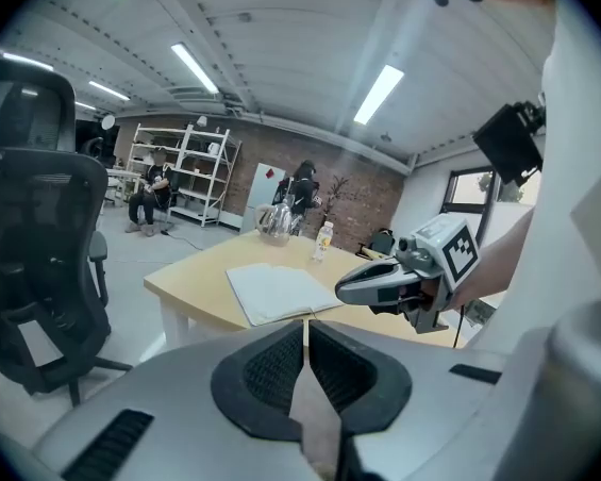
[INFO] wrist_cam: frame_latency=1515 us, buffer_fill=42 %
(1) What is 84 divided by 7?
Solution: 84 divided by 7 is 12.
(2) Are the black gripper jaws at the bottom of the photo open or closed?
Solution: The jaws look closed, or very nearly so, with their tips close together.
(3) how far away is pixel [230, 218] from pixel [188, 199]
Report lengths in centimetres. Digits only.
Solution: 113
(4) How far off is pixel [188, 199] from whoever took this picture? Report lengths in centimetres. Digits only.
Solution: 328
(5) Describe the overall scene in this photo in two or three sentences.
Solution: A bright indoor workspace has a light wooden table with an open book, a clear glass pitcher and a bottle on it, and a second gripper reaches in from the right. A black office chair stands on the left, and white shelves line a brick wall in the background. One person is sitting near the shelves and another is standing beyond the table.
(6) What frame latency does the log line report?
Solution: The log line reports a frame latency of 1515 us.
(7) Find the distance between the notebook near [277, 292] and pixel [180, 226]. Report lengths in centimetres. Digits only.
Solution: 309
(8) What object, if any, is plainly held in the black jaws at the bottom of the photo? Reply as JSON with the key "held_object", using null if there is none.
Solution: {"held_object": null}
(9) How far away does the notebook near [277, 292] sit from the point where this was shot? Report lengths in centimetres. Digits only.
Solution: 40
